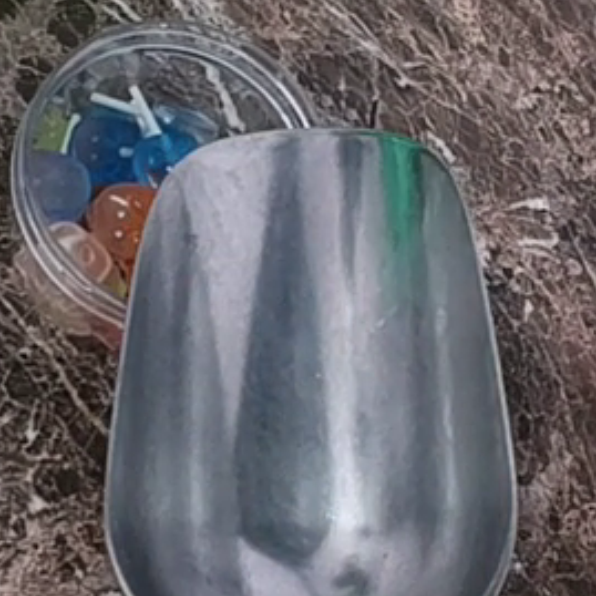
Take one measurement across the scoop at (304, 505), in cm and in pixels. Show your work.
True size ≈ 5.9 cm
Edge pixels: (107, 521), (513, 489)
Size in pixels = √((513 - 107)² + (521 - 489)²) = 407 px
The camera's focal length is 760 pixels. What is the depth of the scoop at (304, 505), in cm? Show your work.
Depth = focal length × true size / size in pixels = 760 × 5.9 / 407 = 11.0 cm
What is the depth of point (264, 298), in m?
0.123
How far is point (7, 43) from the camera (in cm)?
22.9
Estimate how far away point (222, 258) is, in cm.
12.6
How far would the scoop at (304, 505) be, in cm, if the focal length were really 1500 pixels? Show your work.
Depth = focal length × true size / size in pixels = 1500 × 5.9 / 407 = 21.7 cm
